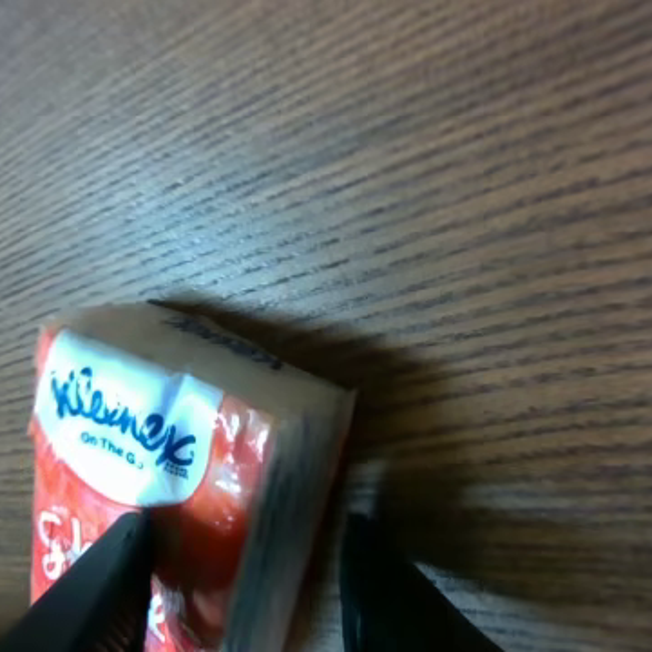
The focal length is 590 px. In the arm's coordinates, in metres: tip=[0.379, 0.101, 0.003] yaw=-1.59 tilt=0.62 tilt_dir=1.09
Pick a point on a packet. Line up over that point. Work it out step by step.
Packet: pixel (189, 431)
Going straight down, the gripper lands at: (244, 540)
Gap right in the image ~ -0.005 m
Gap up in the image ~ 0.020 m
Image right, in the arm's axes = (cos(yaw), sin(yaw)) = (cos(-1.59), sin(-1.59)) = (-0.019, -1.000)
Image up, in the arm's axes = (-sin(yaw), cos(yaw)) = (1.000, -0.019)
Move = gap right * image right + gap up * image up = -0.005 * (-0.019, -1.000) + 0.020 * (1.000, -0.019) = (0.020, 0.005) m
Goal = tip + move = (0.379, 0.101) + (0.020, 0.005) = (0.399, 0.106) m
Distance to move = sqrt(0.020**2 + 0.005**2) = 0.021 m
Lined up to begin with (within 0.02 m)? 0.021 >= 0.02, so no
